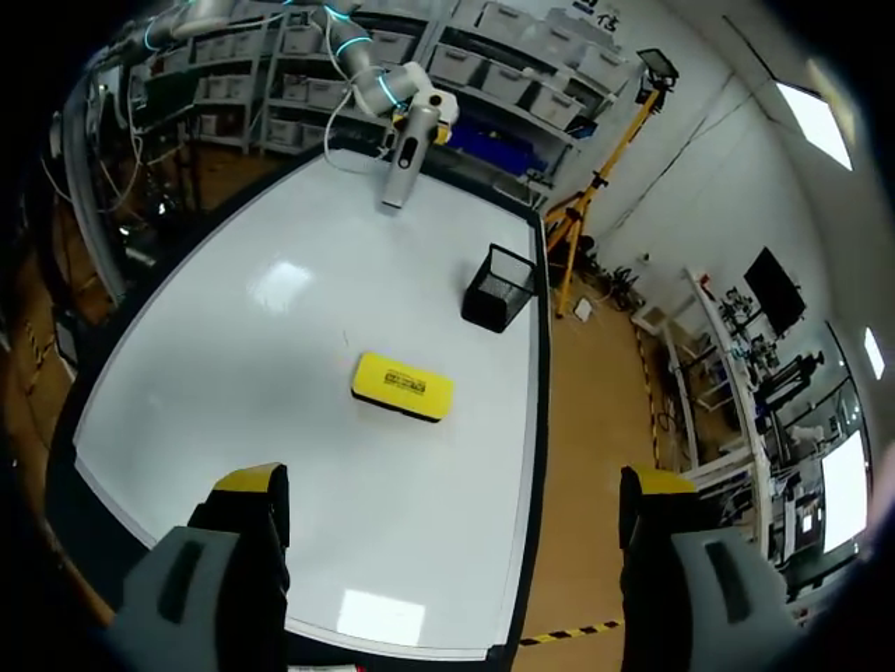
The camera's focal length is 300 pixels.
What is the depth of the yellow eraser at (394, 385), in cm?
33.3
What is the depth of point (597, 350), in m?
1.853
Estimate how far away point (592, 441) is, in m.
1.410
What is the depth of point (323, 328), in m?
0.345
